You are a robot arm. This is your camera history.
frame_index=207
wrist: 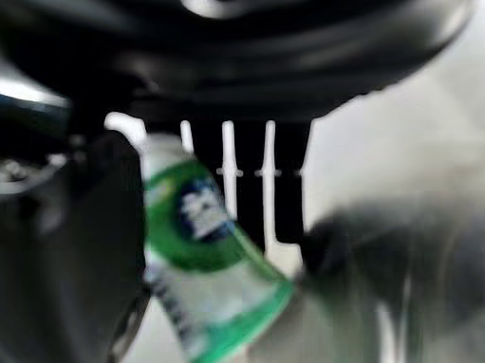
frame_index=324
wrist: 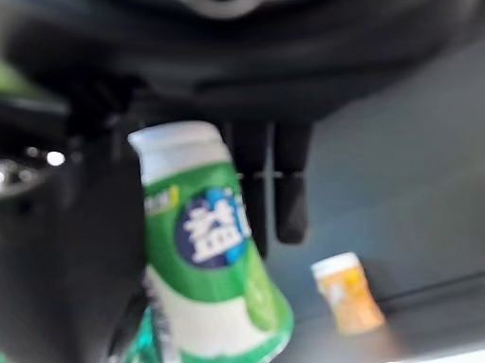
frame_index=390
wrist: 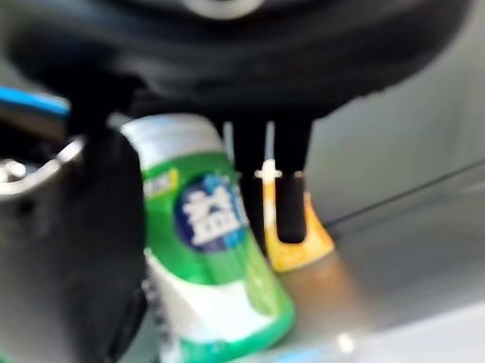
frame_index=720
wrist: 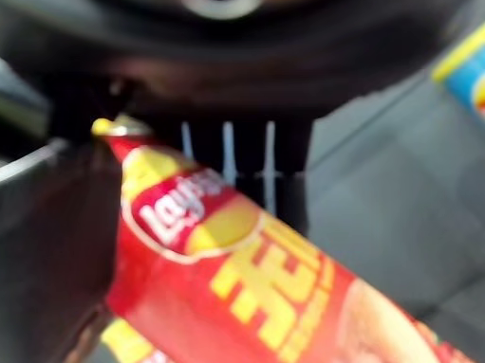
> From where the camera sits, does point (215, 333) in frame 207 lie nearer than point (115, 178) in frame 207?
No
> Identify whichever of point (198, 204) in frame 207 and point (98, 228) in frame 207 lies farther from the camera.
Point (198, 204) in frame 207
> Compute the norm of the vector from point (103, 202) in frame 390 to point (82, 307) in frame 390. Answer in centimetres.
3 cm
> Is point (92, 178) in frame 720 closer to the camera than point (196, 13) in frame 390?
No
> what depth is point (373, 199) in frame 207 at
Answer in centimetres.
17 cm
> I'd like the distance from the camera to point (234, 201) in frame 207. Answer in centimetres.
13 cm
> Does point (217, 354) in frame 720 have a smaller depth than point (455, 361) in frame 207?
Yes
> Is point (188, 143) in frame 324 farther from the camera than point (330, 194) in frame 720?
No
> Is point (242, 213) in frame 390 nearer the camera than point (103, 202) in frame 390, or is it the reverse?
Point (103, 202) in frame 390
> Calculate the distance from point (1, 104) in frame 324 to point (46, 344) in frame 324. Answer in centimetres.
6 cm
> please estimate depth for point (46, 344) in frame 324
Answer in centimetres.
8 cm
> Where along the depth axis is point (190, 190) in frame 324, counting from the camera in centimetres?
9 cm
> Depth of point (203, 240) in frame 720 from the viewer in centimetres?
9 cm
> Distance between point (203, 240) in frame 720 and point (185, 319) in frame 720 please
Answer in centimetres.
2 cm
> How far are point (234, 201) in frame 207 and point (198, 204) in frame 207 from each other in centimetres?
3 cm
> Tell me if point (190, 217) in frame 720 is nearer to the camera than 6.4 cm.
No
